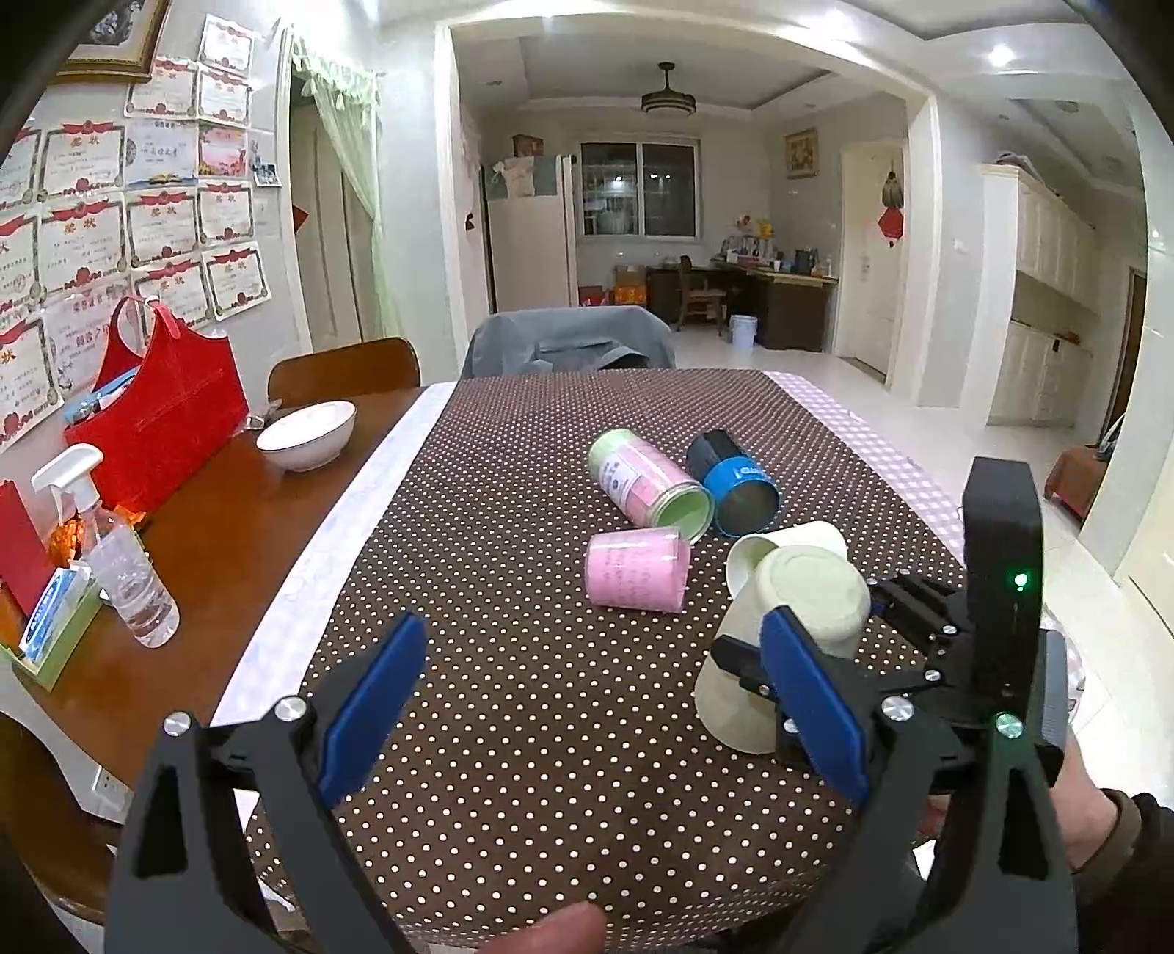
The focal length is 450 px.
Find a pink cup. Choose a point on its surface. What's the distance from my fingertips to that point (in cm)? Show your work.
Where the fingertips would meet: at (589, 608), depth: about 13.1 cm
Pink cup: at (629, 568), depth: about 31.2 cm
Ahead = object depth - fingertip depth = 31.2 - 13.1 = 18.1 cm
Right of the fingertips: about 2.8 cm
Down from the fingertips: about 1.9 cm
Straight-line distance = sqrt(ahead^2 + right^2 + down^2) = sqrt(18.1^2 + 2.8^2 + 1.9^2) = 18.4 cm
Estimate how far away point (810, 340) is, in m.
3.75
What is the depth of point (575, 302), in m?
3.83
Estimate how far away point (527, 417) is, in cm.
67.0
